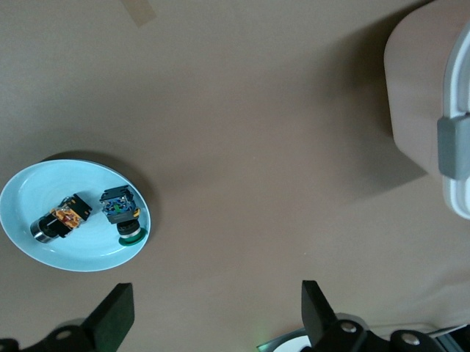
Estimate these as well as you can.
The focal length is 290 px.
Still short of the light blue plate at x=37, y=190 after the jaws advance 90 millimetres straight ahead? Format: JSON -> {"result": true}
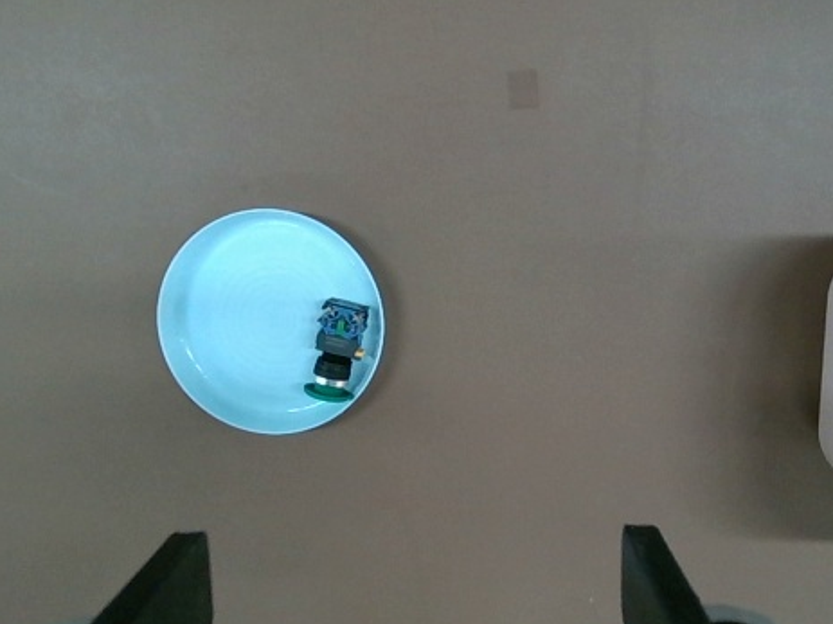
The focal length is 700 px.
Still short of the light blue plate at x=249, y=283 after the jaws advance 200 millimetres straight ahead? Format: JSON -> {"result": true}
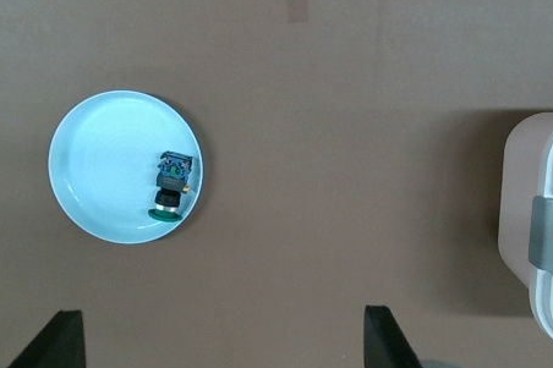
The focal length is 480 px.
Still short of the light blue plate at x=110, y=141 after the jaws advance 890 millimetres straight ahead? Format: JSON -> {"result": false}
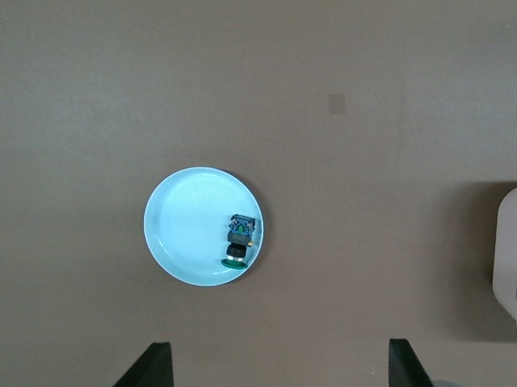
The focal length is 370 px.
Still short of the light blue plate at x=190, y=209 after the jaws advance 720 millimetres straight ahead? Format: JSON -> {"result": false}
